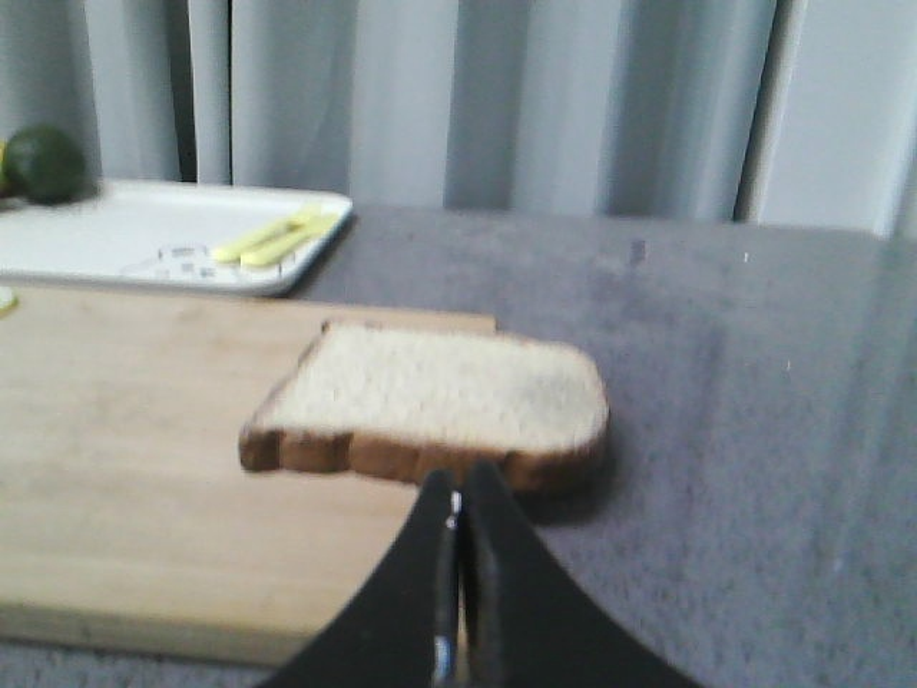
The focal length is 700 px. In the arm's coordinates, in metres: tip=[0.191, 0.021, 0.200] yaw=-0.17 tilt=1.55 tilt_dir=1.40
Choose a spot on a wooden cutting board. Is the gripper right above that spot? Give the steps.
Wooden cutting board: pixel (141, 543)
Going straight down, the gripper lands: below the image
Gap right in the image ≈ -0.104 m
Gap up in the image ≈ 0.089 m
Image right, in the arm's axes = (cos(yaw), sin(yaw)) = (cos(-0.17), sin(-0.17)) = (0.986, -0.169)
Image up, in the arm's axes = (-sin(yaw), cos(yaw)) = (0.169, 0.986)
Move = gap right × image right + gap up × image up = -0.104 × (0.986, -0.169) + 0.089 × (0.169, 0.986) = (-0.088, 0.105) m
Goal = tip + move = (0.191, 0.021) + (-0.088, 0.105) = (0.103, 0.126) m
Distance to move = √((-0.088)² + 0.105²) = 0.137 m
Lined up (within 0.02 m)? 0.137 ≥ 0.02, so no
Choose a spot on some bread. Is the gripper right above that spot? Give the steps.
Bread: pixel (383, 402)
Going straight down, the gripper lands: below the image
Gap right in the image ≈ -0.033 m
Gap up in the image ≈ 0.155 m
Image right, in the arm's axes = (cos(yaw), sin(yaw)) = (cos(-0.17), sin(-0.17)) = (0.986, -0.169)
Image up, in the arm's axes = (-sin(yaw), cos(yaw)) = (0.169, 0.986)
Move = gap right × image right + gap up × image up = -0.033 × (0.986, -0.169) + 0.155 × (0.169, 0.986) = (-0.006, 0.158) m
Goal = tip + move = (0.191, 0.021) + (-0.006, 0.158) = (0.185, 0.179) m
Distance to move = √((-0.006)² + 0.158²) = 0.158 m
Lined up (within 0.02 m)? 0.158 ≥ 0.02, so no
